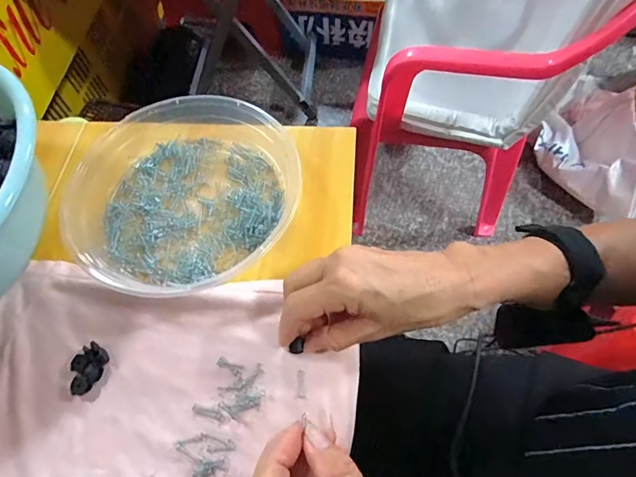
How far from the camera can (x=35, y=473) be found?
287 millimetres

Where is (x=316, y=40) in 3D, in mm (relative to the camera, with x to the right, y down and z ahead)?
(-6, -578, 1194)

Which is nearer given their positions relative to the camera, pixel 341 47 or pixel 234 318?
pixel 234 318

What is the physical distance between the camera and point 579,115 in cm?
100.9

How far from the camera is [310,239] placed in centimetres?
37.0

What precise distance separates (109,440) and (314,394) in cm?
15.3

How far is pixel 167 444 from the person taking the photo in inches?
11.58

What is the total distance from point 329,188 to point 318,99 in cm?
88.8

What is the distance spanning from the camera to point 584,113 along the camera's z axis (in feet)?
3.238

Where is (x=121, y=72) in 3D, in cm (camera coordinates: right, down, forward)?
(-51.9, -43.7, 107.8)

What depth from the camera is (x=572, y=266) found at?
28.8 centimetres

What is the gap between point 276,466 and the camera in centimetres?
21.8

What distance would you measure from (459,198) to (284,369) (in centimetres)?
80.0

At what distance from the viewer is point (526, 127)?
629mm

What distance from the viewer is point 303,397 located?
0.302m

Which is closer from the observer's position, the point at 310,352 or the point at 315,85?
the point at 310,352

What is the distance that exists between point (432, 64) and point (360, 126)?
229mm

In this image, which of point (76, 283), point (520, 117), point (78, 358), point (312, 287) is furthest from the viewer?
point (520, 117)

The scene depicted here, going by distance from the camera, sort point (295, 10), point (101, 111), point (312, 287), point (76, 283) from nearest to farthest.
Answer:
point (312, 287) < point (76, 283) < point (101, 111) < point (295, 10)

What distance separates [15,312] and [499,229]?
0.904m

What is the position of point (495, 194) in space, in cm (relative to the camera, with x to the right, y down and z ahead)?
(39.5, -9.9, 91.1)

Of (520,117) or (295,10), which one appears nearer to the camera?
(520,117)

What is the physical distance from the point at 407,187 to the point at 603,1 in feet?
1.915
